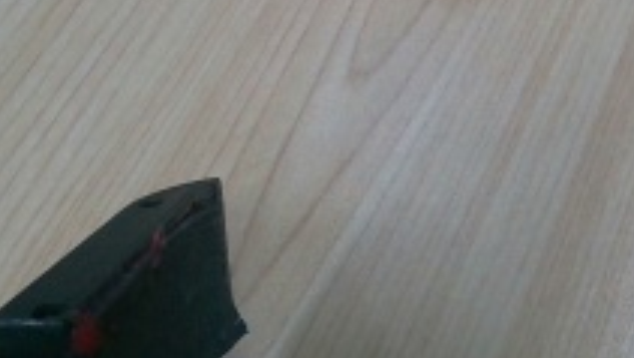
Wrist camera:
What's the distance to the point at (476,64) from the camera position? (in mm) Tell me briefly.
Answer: Relative to the camera, the point at (476,64) sits at a depth of 125 mm.
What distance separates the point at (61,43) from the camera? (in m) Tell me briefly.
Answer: The point at (61,43) sits 0.161 m from the camera.
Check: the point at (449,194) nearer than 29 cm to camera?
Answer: Yes.
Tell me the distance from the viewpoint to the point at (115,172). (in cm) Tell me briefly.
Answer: The camera is separated from the point at (115,172) by 14.0 cm.
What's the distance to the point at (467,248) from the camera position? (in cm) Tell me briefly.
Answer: Relative to the camera, the point at (467,248) sits at a depth of 11.0 cm.
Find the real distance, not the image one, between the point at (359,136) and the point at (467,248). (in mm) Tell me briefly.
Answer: Measured point to point, the point at (359,136) and the point at (467,248) are 31 mm apart.
